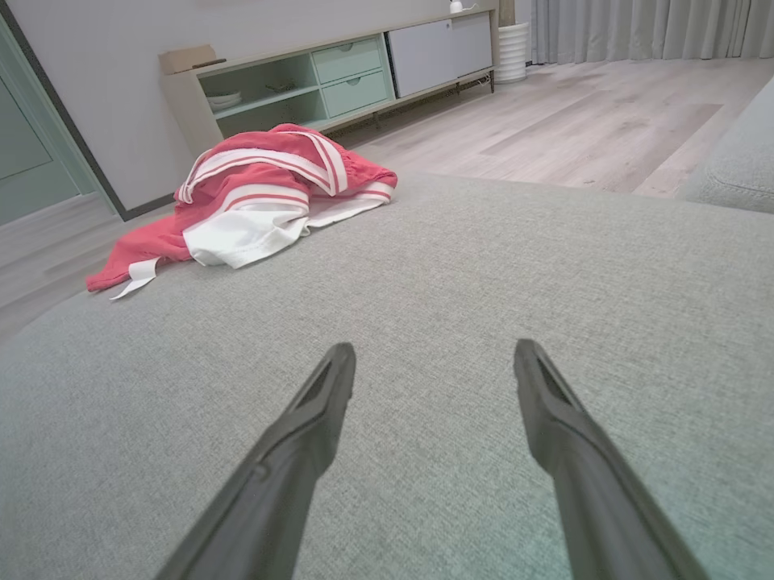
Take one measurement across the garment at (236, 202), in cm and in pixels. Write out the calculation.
Actual size ~ 27.0 cm
Endpoints: (107, 261), (349, 151)
Apparent size = sqrt((349 - 107)**2 + (261 - 151)**2) = 266 px
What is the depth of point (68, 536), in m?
0.174
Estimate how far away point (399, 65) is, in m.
2.123
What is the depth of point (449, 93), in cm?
292.2
